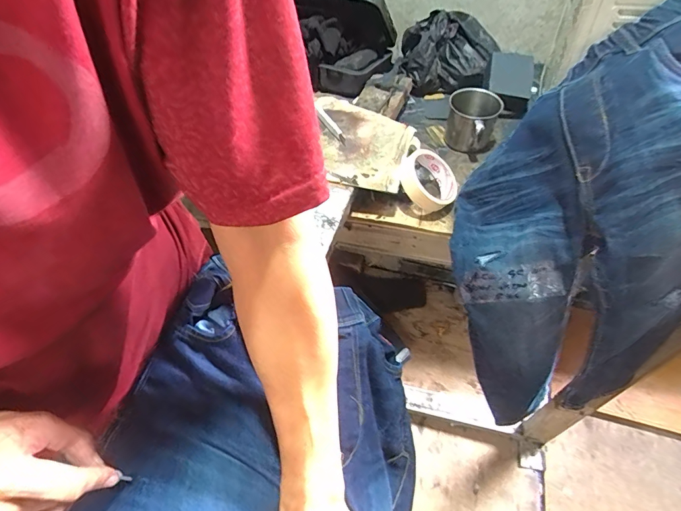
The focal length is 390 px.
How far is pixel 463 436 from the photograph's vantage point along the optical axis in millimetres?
1157

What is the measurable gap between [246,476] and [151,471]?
0.085 meters

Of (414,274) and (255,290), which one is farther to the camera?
(414,274)

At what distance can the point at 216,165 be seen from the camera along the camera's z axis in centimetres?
22.7

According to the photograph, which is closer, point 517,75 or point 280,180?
point 280,180

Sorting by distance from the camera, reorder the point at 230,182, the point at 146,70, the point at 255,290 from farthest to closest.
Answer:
the point at 255,290 → the point at 230,182 → the point at 146,70

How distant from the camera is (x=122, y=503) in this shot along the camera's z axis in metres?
0.333

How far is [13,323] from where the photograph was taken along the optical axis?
25.8cm

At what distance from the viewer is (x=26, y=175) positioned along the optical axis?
0.187 metres

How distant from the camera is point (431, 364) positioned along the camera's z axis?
4.252ft

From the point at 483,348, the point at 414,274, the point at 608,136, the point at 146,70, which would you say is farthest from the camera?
the point at 414,274

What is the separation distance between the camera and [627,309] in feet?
1.480

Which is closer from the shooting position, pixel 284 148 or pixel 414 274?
pixel 284 148

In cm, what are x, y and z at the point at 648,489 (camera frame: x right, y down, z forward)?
(84.7, 64.3, 106.1)

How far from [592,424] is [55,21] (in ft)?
4.720

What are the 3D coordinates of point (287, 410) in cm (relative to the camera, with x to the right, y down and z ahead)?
(-4.5, 13.0, 32.4)

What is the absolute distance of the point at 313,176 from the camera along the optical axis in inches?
9.73

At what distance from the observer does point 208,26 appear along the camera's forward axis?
18.7cm

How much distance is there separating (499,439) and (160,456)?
1.067 meters

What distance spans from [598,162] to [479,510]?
1.025 metres

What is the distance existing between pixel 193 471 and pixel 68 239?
23.5 centimetres

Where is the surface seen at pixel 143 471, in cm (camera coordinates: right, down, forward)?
(-17.6, 19.3, 34.6)

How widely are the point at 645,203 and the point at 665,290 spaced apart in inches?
5.63
